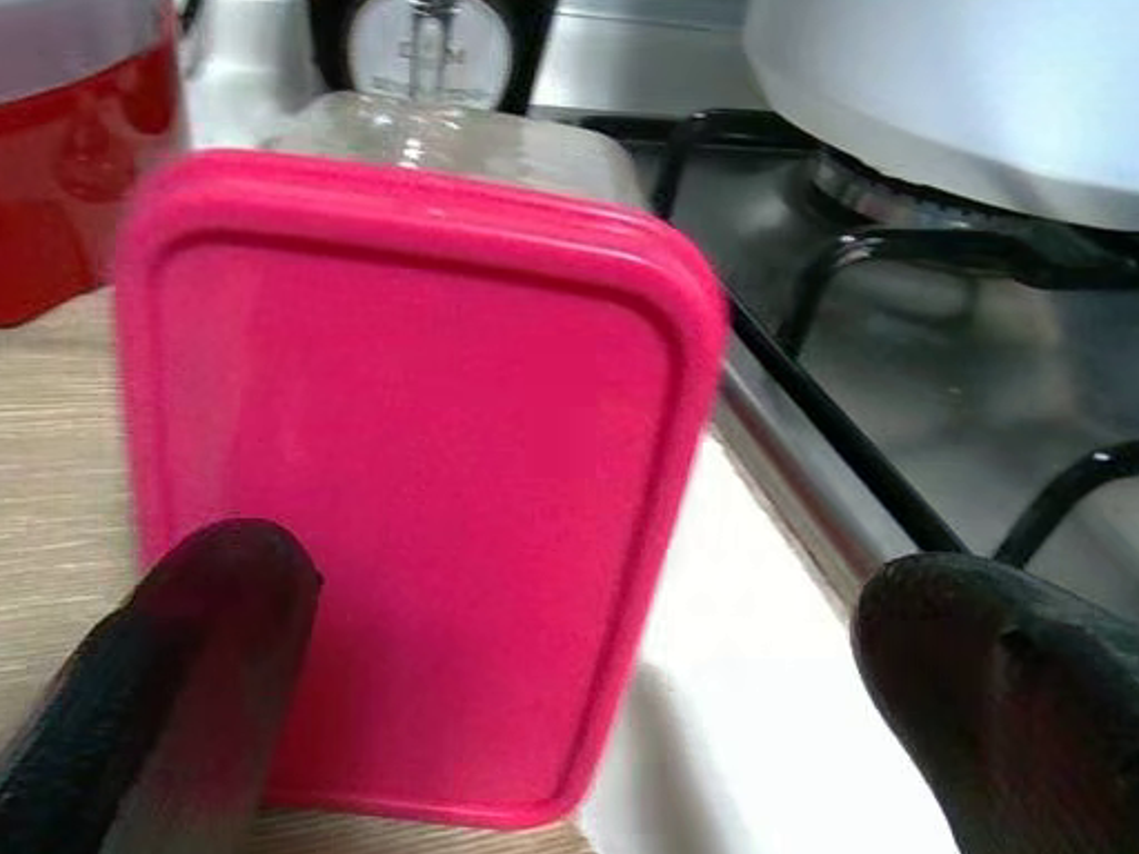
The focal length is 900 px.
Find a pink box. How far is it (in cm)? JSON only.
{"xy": [417, 483], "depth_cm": 10.4}
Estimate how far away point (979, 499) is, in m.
0.205
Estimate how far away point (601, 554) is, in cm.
11.0
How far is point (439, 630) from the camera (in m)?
0.116
